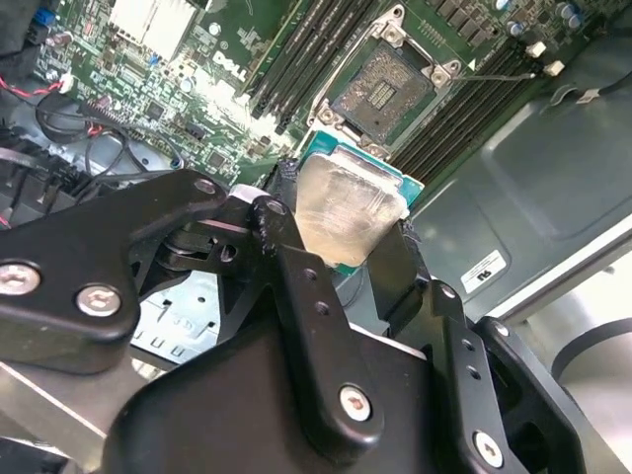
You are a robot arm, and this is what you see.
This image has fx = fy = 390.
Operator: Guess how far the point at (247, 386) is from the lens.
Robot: Around 0.064 metres.
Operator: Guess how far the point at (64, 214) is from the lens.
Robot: Around 0.072 metres.
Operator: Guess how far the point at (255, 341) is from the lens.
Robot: Around 0.073 metres.
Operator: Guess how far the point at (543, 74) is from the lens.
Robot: Around 0.270 metres.
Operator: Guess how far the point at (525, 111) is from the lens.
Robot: Around 0.293 metres.
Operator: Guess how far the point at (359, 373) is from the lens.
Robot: Around 0.068 metres.
